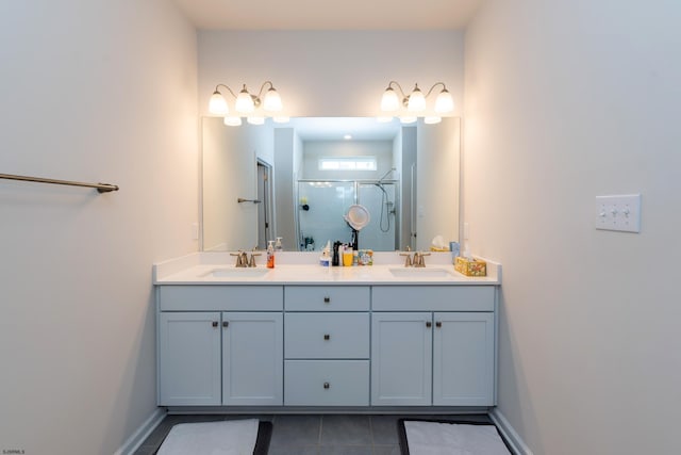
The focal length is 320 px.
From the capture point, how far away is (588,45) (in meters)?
1.15

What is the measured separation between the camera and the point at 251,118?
2.38 m

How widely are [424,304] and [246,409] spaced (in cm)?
122

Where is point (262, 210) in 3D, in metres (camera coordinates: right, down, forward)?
(-0.59, -0.13, 2.45)

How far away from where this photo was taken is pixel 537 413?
1.49 metres

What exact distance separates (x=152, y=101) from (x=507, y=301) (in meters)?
2.25

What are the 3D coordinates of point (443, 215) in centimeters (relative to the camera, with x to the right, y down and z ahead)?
(76, -9, 240)

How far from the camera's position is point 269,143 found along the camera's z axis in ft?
7.91

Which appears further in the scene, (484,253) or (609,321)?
(484,253)

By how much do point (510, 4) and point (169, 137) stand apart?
6.75 ft

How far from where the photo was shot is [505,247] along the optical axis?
1.79 metres

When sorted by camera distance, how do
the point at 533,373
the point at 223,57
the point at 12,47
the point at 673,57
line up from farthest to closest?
the point at 223,57
the point at 533,373
the point at 12,47
the point at 673,57

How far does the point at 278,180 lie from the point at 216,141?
0.53 meters

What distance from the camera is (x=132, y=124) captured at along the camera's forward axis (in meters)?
1.62

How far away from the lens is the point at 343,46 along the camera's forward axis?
7.68ft

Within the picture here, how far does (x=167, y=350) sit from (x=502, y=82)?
2424 millimetres

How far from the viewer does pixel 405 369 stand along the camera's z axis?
1.87 m

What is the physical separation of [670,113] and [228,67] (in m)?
2.40

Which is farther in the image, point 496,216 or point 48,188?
point 496,216

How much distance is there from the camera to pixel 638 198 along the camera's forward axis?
96 cm

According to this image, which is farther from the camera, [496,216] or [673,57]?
[496,216]

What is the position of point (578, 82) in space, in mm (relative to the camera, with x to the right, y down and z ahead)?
(889, -541, 1211)

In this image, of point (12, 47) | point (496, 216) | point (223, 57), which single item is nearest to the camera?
point (12, 47)
